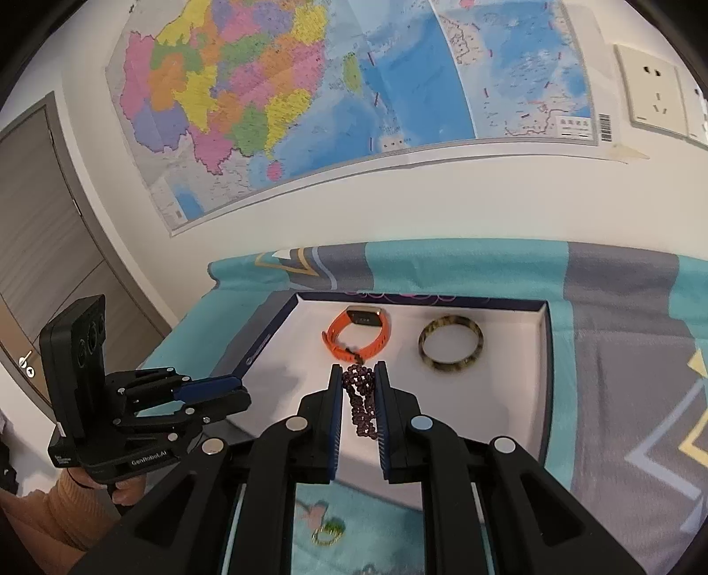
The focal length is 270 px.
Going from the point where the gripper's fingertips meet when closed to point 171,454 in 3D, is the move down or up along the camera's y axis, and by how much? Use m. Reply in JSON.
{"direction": "down", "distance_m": 0.052}

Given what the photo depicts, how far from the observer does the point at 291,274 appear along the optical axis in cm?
45.8

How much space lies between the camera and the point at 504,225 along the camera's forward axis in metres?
0.261

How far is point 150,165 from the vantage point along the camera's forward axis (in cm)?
46.4

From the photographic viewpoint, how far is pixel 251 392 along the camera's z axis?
280 millimetres

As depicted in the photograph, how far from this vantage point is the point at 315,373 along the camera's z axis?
0.275 m

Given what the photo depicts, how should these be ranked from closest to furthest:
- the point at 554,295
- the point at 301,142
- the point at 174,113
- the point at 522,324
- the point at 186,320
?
the point at 522,324 → the point at 554,295 → the point at 301,142 → the point at 174,113 → the point at 186,320

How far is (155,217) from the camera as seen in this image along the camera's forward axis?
624 mm

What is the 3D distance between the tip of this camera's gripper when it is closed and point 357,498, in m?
0.114

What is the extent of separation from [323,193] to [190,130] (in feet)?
0.998

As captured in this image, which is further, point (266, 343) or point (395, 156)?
point (266, 343)

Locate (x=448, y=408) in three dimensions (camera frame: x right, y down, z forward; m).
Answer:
(0.074, 0.082, 0.198)

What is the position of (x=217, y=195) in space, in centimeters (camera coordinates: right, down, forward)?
(-26.6, -21.0, 44.2)

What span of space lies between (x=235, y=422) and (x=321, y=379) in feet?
0.357

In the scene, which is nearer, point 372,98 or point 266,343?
point 372,98

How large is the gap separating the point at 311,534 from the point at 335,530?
0.021 meters

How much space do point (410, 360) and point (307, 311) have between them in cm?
16.1

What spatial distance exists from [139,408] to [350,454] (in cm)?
18.4

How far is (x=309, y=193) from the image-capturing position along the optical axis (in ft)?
1.160

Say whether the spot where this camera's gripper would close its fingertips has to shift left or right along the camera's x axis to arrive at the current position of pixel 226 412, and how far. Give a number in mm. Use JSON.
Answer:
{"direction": "left", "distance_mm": 97}

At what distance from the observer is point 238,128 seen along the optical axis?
31.6 centimetres

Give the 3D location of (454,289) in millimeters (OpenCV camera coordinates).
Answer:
(120, -19, 317)

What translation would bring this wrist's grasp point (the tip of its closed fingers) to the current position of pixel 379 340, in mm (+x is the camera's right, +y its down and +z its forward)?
(21, -3, 129)

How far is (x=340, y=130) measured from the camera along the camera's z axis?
0.270 metres

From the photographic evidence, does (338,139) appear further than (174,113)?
No

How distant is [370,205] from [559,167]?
0.759 ft

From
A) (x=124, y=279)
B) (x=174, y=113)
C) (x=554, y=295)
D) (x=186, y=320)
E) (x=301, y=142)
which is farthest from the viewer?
(x=124, y=279)
